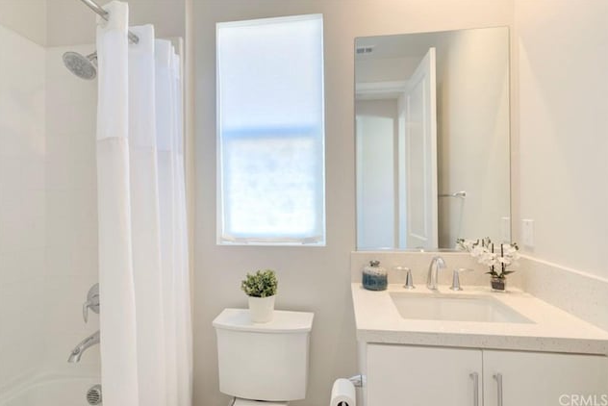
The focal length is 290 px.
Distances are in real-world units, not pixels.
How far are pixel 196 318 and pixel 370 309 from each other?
1.00m

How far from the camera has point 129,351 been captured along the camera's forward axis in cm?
104

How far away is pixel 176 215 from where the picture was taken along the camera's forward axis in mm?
1361

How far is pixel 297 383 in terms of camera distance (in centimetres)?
132

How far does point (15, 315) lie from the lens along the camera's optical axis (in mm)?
1494

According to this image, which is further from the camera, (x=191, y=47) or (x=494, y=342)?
(x=191, y=47)

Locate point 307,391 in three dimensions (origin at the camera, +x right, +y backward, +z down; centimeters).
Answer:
(2, -150, 97)

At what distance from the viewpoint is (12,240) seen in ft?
4.87

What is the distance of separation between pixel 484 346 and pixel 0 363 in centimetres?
210

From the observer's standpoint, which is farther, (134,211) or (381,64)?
(381,64)

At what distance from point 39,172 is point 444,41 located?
224 cm

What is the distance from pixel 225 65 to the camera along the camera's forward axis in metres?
1.63

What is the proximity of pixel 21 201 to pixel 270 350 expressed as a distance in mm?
1497

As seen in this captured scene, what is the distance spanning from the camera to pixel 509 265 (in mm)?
1336

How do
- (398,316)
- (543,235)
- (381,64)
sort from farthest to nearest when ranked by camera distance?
(381,64), (543,235), (398,316)

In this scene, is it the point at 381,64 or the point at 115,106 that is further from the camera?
the point at 381,64

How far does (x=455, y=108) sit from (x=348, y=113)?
0.52 metres

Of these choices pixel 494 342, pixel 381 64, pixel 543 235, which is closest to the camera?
pixel 494 342

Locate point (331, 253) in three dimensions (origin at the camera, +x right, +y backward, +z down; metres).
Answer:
(0.14, -1.50, 0.26)

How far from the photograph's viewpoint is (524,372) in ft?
2.78

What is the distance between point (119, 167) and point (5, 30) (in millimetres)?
1187

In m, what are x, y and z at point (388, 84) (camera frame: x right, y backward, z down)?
(0.43, -1.49, -0.60)

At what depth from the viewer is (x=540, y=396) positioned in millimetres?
839
